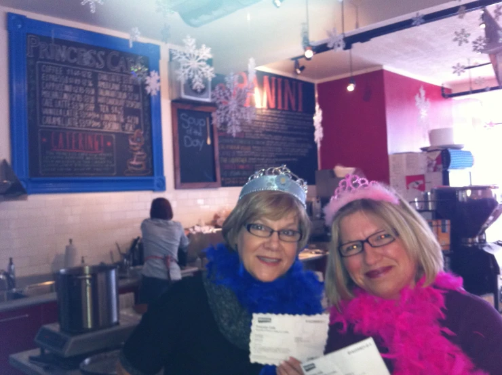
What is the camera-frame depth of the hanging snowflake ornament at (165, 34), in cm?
282.2
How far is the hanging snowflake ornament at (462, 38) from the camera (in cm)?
328.1
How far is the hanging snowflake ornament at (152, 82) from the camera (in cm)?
413.7
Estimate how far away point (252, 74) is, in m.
4.16
